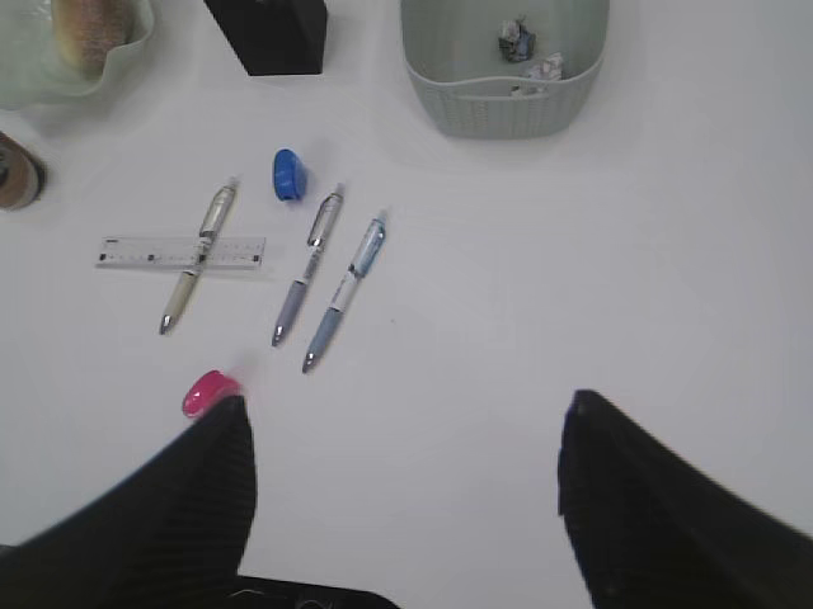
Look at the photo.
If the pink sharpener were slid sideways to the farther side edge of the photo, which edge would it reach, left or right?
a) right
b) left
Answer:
a) right
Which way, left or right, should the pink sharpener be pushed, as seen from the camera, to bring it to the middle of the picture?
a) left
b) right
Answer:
b) right
